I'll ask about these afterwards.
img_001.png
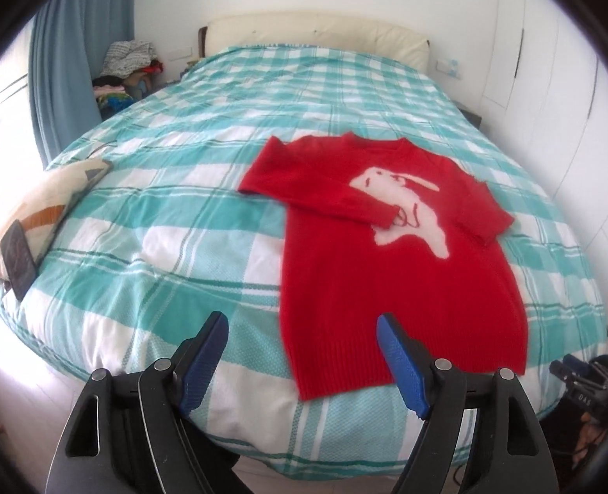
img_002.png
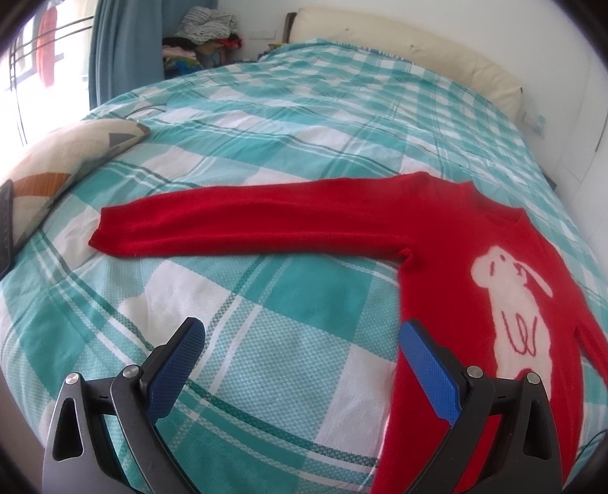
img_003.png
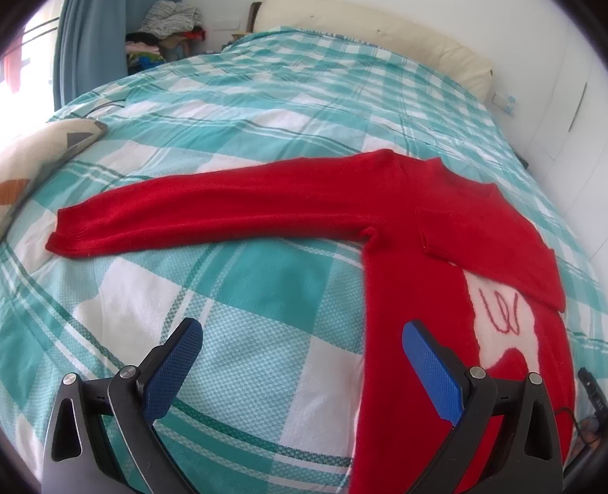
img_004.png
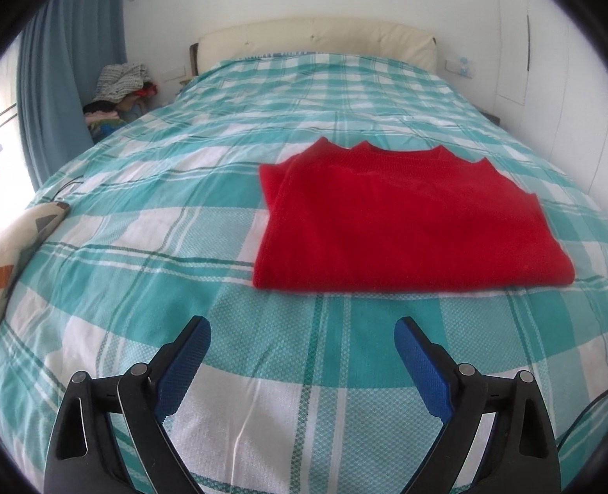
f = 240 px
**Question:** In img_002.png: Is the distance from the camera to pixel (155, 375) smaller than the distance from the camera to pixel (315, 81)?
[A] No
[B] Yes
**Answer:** B

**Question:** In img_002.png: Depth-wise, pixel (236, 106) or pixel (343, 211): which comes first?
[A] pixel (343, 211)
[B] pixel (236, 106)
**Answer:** A

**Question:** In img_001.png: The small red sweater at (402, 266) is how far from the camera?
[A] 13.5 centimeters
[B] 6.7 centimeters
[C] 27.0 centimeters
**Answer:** C

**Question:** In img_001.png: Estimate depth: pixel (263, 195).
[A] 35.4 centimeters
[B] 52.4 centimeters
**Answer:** A

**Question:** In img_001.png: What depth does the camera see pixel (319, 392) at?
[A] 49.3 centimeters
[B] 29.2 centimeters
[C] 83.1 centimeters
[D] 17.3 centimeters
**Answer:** D

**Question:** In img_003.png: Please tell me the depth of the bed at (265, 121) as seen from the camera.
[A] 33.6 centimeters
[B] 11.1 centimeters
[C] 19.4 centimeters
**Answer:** A

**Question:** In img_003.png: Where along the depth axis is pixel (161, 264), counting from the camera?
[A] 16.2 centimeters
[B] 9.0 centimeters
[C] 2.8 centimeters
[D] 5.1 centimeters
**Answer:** A

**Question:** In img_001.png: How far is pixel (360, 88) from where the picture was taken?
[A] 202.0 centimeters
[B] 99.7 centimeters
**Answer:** B

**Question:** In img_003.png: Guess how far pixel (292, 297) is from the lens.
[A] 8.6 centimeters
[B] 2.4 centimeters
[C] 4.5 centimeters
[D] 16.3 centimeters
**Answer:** D

